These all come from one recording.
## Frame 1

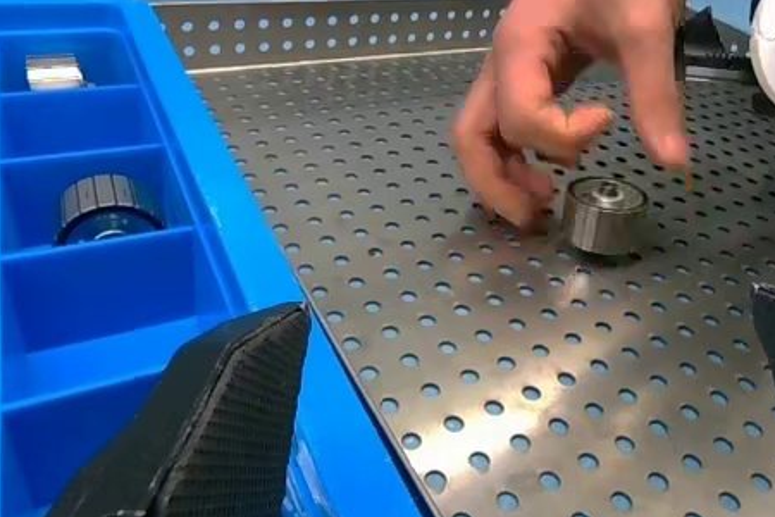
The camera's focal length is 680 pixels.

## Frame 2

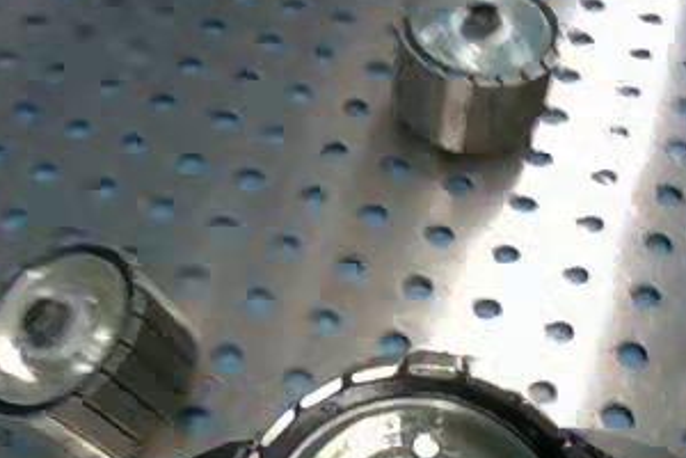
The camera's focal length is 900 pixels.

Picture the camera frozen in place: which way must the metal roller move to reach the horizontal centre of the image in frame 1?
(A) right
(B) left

B

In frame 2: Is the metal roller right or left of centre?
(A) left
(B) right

A

